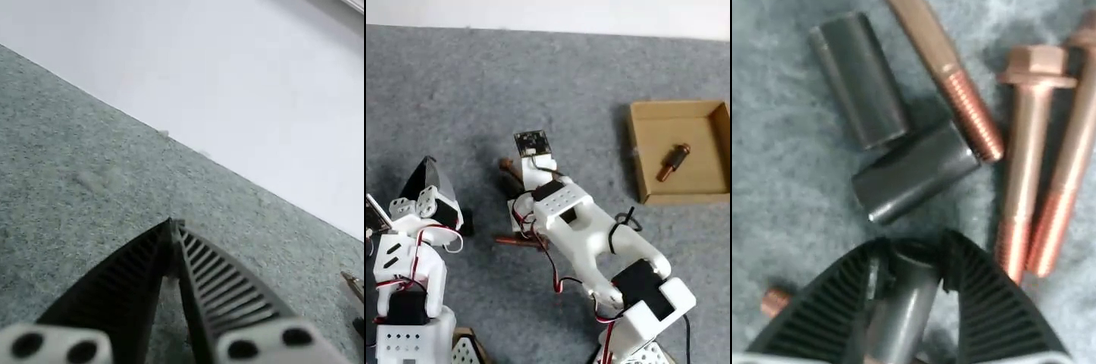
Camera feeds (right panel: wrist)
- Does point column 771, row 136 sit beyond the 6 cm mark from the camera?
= Yes.
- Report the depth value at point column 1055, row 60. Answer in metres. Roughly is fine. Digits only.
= 0.09
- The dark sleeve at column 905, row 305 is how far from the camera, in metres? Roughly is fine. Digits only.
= 0.11
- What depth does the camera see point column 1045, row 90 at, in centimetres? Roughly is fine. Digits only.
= 9
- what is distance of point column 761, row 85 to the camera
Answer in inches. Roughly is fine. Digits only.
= 5
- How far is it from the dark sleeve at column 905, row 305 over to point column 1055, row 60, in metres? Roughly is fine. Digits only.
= 0.08
